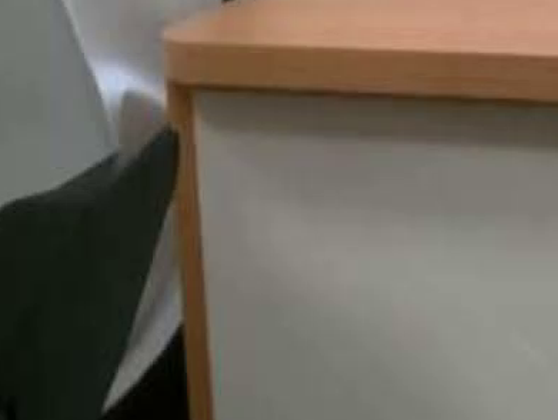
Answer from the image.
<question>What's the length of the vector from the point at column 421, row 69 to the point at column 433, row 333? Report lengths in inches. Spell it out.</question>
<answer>three inches</answer>
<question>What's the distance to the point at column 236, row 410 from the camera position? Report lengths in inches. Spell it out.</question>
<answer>twelve inches</answer>
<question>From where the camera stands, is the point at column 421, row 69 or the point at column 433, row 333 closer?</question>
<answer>the point at column 421, row 69</answer>
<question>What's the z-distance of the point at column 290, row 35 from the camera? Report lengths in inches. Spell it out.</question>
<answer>ten inches</answer>
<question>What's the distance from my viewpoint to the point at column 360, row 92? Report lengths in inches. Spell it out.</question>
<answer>ten inches</answer>
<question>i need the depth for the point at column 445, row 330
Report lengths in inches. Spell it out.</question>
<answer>eleven inches</answer>
